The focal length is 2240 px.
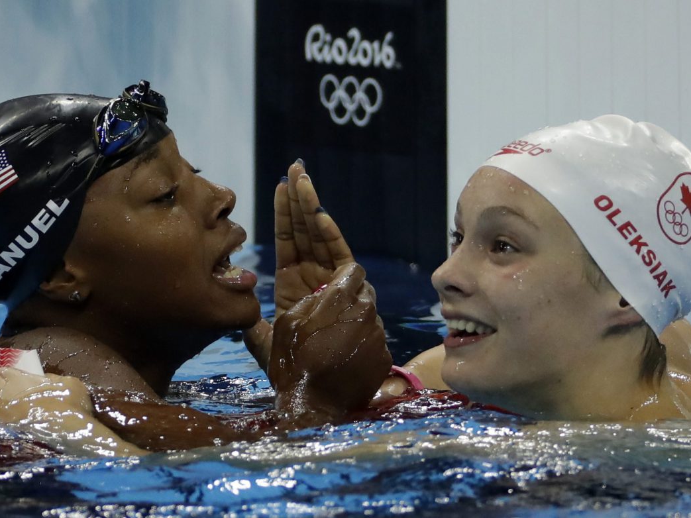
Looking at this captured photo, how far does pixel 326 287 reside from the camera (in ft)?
20.7

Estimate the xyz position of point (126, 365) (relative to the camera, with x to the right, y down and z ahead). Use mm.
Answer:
(-587, 287, 6004)

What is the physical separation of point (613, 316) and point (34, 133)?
1805 millimetres

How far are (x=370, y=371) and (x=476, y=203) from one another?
3.40ft

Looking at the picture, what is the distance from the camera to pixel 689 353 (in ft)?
25.7

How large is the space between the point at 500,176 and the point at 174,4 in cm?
1257

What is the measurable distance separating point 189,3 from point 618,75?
198 inches

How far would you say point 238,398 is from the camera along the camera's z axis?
7.57m

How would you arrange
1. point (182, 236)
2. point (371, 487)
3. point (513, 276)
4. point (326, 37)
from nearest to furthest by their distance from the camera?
point (371, 487)
point (513, 276)
point (182, 236)
point (326, 37)

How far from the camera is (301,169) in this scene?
6.66 metres

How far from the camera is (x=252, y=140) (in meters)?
17.9

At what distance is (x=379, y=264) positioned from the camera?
18.1 meters

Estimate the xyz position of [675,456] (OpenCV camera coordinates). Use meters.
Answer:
(0.68, 0.41, 4.64)

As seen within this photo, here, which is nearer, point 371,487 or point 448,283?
point 371,487

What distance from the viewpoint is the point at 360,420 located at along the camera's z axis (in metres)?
5.93

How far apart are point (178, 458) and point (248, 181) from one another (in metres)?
13.2

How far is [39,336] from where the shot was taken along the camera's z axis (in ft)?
19.9

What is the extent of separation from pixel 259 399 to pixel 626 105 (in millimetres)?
14019

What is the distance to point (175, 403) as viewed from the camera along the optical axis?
699cm

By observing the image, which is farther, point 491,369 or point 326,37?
point 326,37

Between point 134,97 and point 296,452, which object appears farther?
point 134,97

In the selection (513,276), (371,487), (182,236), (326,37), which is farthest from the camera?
(326,37)

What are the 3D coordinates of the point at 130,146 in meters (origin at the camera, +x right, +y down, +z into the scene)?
(-0.59, -0.31, 6.18)
